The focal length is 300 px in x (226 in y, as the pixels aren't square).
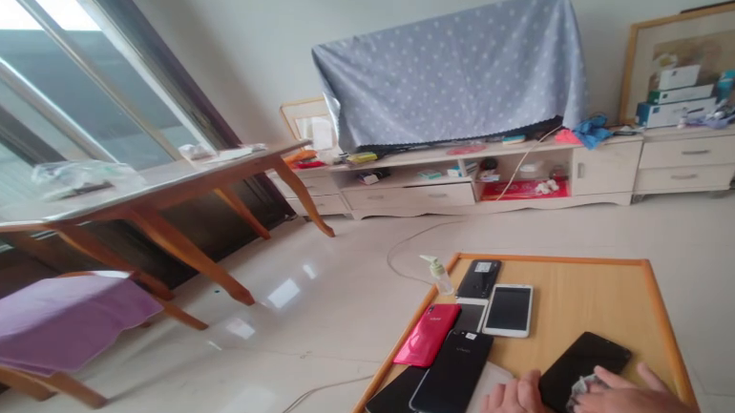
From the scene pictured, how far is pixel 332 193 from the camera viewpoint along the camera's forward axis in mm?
2448

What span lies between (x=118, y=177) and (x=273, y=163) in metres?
0.735

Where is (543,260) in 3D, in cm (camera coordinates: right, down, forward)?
(38.7, 15.4, 59.0)

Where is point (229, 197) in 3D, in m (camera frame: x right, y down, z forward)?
(-0.881, -0.054, 2.547)

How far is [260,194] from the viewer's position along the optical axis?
9.661ft

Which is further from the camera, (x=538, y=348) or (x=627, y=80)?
(x=627, y=80)

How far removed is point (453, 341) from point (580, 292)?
0.272 m

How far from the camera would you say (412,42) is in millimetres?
1702

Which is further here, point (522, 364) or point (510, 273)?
point (510, 273)

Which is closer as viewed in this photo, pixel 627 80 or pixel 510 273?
pixel 510 273

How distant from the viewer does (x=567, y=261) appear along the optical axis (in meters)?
0.564

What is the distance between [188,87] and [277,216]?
1236 millimetres

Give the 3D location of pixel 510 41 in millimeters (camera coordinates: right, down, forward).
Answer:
(682, -1034, 1479)

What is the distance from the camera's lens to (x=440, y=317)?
0.515 m

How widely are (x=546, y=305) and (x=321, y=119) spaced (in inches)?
203.21

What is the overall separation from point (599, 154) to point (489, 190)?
2.448ft

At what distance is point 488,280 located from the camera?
57.4 centimetres

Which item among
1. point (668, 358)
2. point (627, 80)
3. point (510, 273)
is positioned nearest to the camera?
point (668, 358)

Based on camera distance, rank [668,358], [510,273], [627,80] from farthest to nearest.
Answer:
1. [627,80]
2. [510,273]
3. [668,358]

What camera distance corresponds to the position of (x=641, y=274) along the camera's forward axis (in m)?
0.443

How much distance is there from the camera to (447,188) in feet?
6.112

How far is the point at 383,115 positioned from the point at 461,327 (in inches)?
70.46

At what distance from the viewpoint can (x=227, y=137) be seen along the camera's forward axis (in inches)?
107.62
